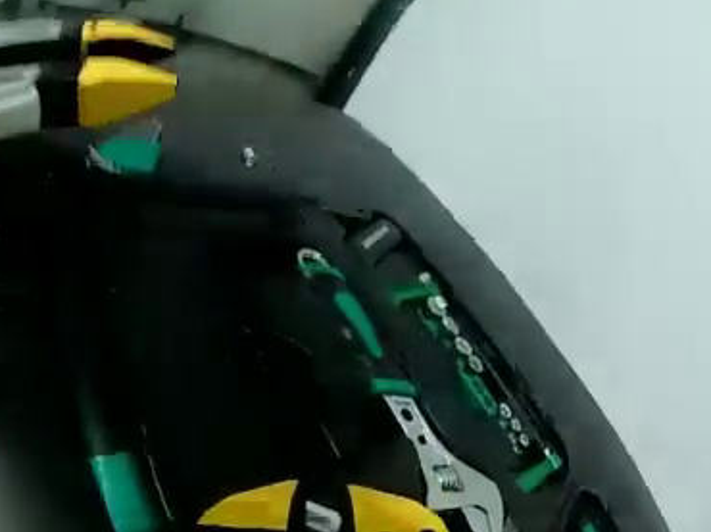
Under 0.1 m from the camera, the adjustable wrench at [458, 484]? no
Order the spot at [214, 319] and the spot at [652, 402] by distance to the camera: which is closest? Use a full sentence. Comparing the spot at [214, 319] with the spot at [652, 402], the nearer to the camera is the spot at [214, 319].
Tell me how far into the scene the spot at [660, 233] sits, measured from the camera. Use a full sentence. From the lens, the spot at [660, 233] is about 0.423 m away.
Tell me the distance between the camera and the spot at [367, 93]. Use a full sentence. The z-distance from the camera to the spot at [367, 93] is 0.793 m.
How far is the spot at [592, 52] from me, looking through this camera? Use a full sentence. The spot at [592, 52] has a depth from the camera of 0.477 m.
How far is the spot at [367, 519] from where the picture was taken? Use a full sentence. The z-distance from the camera to the spot at [367, 519] is 0.082 m.
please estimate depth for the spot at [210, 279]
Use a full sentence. In this image, the depth of the spot at [210, 279] is roughly 0.188 m.
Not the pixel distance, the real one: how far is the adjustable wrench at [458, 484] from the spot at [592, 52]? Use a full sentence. The distance separating the adjustable wrench at [458, 484] and the spot at [592, 52] is roughly 0.612 m.
